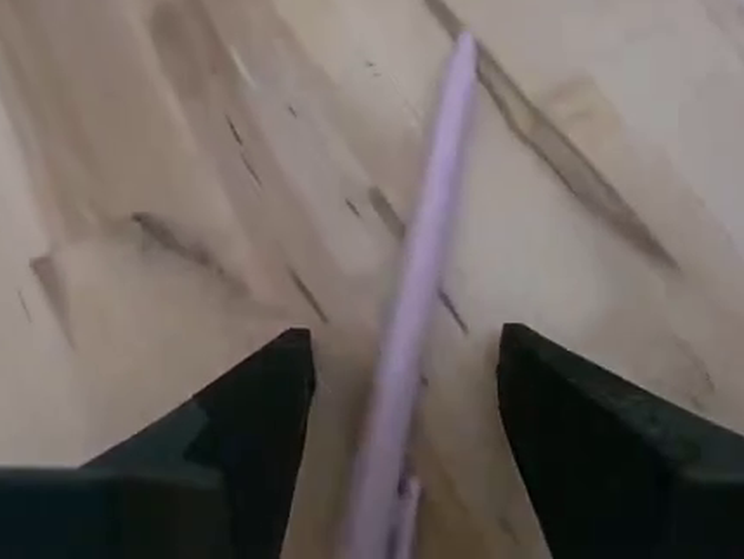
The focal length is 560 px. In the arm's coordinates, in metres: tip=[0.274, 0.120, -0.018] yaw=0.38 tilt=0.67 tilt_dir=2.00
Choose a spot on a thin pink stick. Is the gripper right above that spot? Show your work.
Thin pink stick: pixel (382, 457)
Spot straight below the gripper: (402, 346)
Offset right in the picture ≈ -0.005 m
Offset up in the picture ≈ -0.020 m
Picture right, in the arm's axes = (cos(yaw), sin(yaw)) = (cos(0.38), sin(0.38)) = (0.929, 0.371)
Picture up, in the arm's axes = (-sin(yaw), cos(yaw)) = (-0.371, 0.929)
Move = offset right × picture right + offset up × picture up = -0.005 × (0.929, 0.371) + (-0.020) × (-0.371, 0.929) = (0.003, -0.020) m
New position = tip + move = (0.274, 0.120) + (0.003, -0.020) = (0.277, 0.100) m
Distance to move = √(0.003² + (-0.020)²) = 0.02022 m
Lined up (within 0.02 m)? 0.02022 ≥ 0.02, so no
